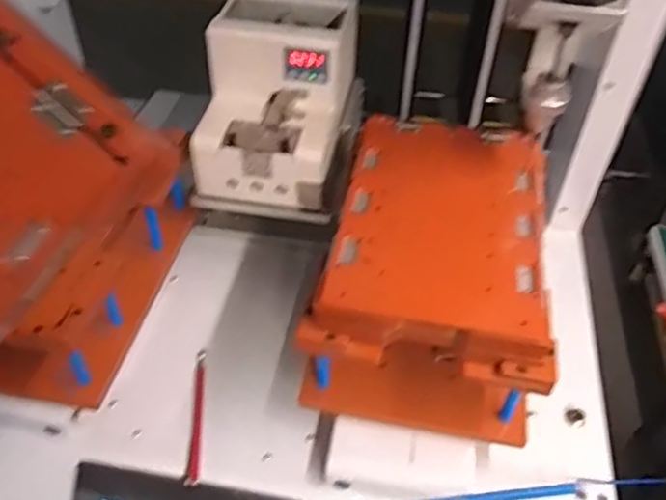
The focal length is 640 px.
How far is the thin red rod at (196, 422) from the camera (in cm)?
57.9
